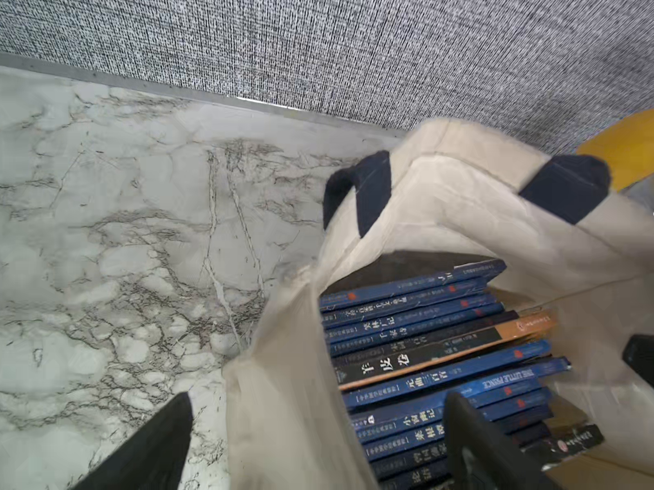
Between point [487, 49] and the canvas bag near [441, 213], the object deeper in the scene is point [487, 49].
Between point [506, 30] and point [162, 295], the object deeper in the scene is point [506, 30].
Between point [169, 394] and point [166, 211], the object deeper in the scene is point [166, 211].
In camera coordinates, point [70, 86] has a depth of 34.9 cm.
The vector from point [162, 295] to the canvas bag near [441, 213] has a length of 29.0 cm.
